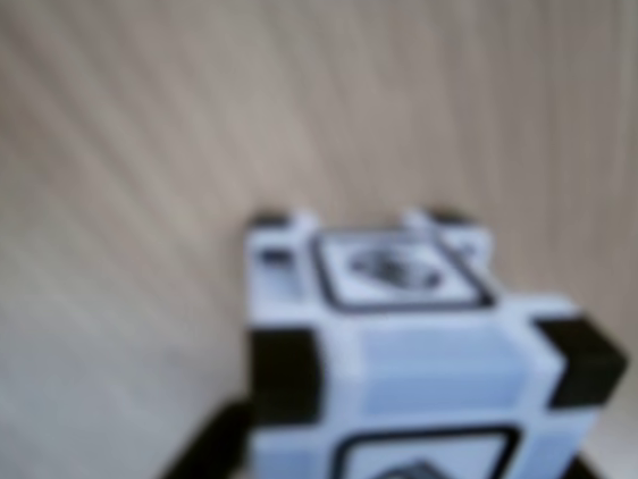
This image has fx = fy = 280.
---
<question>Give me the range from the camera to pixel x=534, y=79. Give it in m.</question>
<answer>It's roughly 0.071 m from the lens.</answer>
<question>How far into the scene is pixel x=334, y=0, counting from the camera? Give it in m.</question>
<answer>The depth is 0.066 m.</answer>
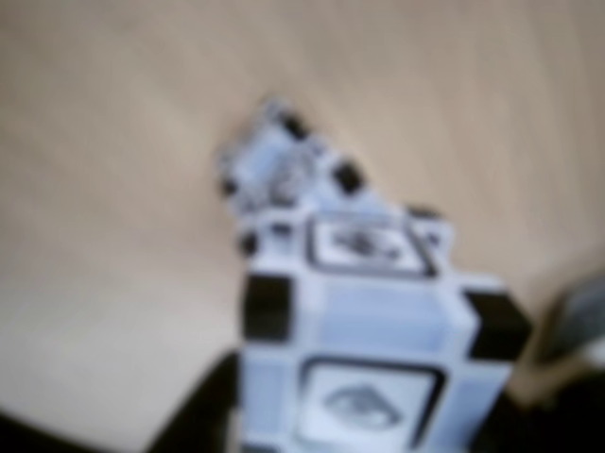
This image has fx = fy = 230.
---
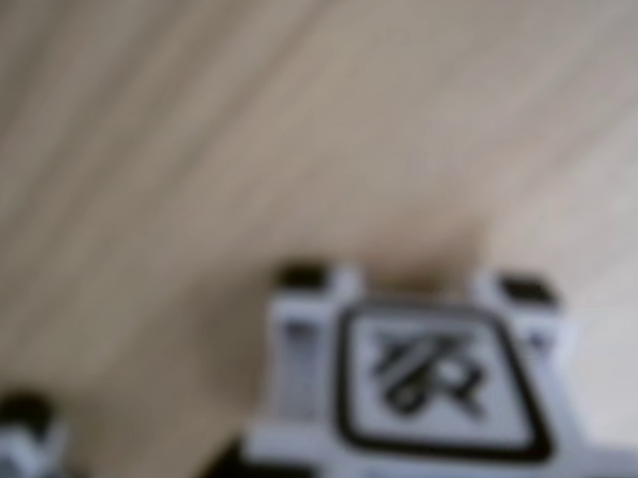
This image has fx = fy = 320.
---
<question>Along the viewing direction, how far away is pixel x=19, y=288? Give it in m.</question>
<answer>It's about 0.098 m away.</answer>
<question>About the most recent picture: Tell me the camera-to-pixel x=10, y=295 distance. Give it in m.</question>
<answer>Close to 0.099 m.</answer>
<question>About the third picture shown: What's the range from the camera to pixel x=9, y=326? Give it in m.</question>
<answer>I'd estimate 0.103 m.</answer>
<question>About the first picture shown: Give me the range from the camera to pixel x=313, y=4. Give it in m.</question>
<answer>Looks like 0.067 m.</answer>
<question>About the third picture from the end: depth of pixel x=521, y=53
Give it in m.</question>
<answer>I'd say 0.069 m.</answer>
